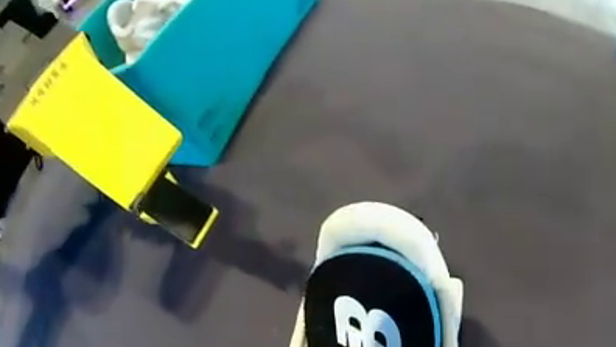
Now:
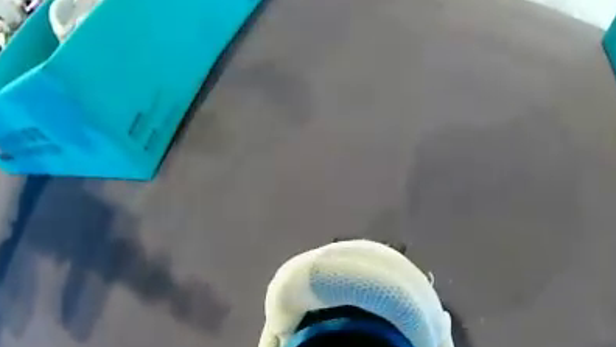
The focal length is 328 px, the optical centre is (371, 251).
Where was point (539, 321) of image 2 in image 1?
[544, 299]
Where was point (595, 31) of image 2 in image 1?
[612, 41]
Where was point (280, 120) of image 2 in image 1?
[329, 123]
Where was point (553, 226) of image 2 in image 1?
[560, 219]
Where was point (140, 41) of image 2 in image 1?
[206, 51]
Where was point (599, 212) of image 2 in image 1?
[605, 208]
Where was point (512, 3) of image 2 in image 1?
[536, 16]
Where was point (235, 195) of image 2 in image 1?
[290, 185]
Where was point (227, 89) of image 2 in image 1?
[281, 94]
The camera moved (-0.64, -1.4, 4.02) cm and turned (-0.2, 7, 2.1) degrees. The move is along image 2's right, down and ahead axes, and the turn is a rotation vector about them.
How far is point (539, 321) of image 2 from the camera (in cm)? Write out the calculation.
Match in image 1: (544, 299)
Lens distortion: too large to triangulate
Depth: about 18.2 cm
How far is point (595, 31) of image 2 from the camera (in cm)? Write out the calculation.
Match in image 1: (612, 41)
Lens distortion: too large to triangulate
Depth: about 27.8 cm
